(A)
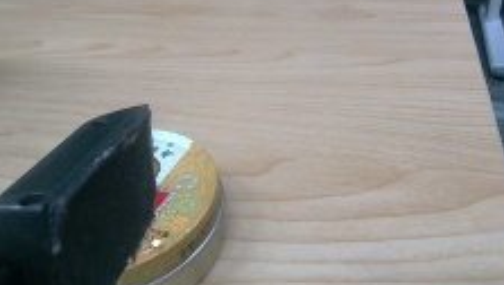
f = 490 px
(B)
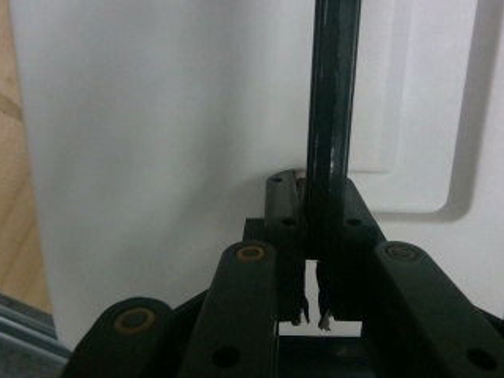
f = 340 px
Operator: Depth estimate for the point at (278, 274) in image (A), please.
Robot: Around 6.5 in.
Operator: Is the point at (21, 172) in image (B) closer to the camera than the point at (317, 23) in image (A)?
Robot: Yes.
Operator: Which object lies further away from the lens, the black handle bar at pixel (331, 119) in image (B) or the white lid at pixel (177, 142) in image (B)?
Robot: The white lid.
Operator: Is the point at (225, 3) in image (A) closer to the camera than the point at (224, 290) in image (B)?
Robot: No.
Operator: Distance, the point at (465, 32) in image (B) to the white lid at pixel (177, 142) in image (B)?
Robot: Around 5.2 in.
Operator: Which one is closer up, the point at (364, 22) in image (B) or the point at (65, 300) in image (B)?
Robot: The point at (364, 22) in image (B).
